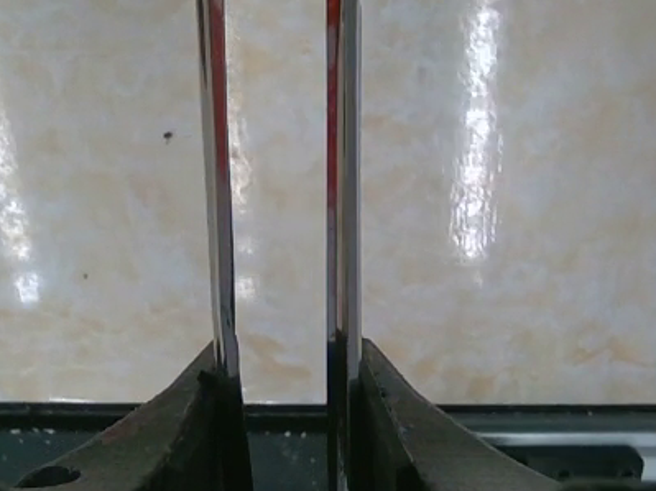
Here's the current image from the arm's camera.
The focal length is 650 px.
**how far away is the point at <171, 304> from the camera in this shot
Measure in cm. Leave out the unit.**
37.9

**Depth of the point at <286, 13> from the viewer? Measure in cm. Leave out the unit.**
31.8

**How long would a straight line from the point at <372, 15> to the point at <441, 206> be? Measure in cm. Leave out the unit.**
10.6

